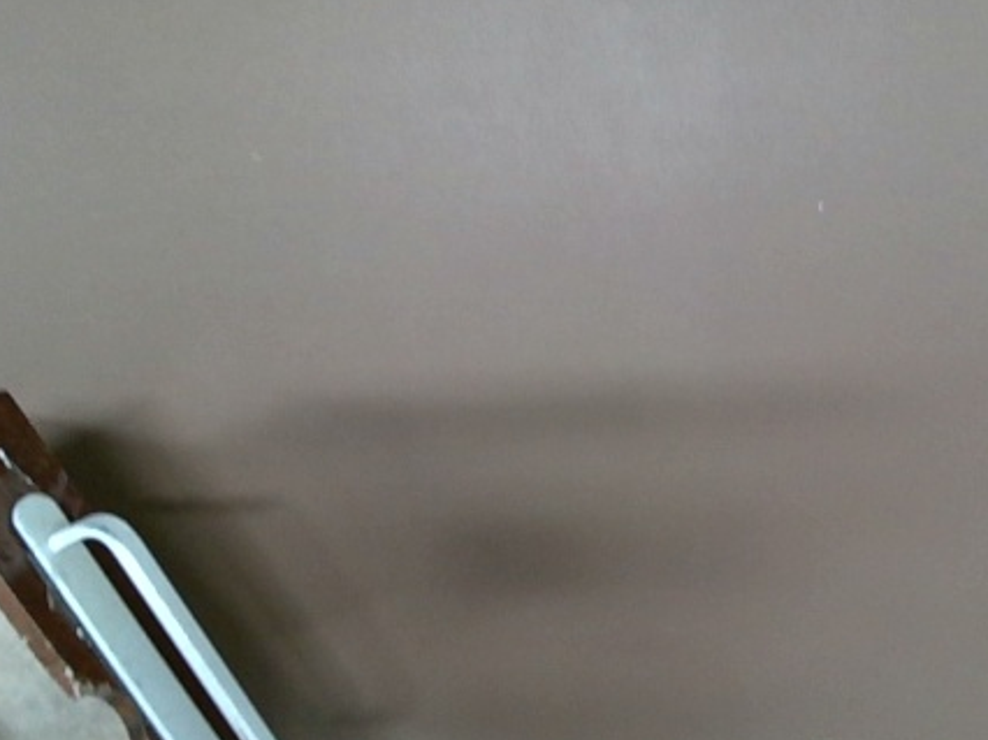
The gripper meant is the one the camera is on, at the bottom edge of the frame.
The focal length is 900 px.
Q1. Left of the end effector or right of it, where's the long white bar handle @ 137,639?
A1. The side of the gripper that the long white bar handle @ 137,639 is on is the left.

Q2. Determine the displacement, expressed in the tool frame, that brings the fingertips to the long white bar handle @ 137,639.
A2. Using the gripper's own axes, the move from the fingertips to the long white bar handle @ 137,639 is 8.2 in left, 3.8 in down and 10.5 in forward.

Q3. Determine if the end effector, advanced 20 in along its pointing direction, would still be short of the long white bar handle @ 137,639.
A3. No.

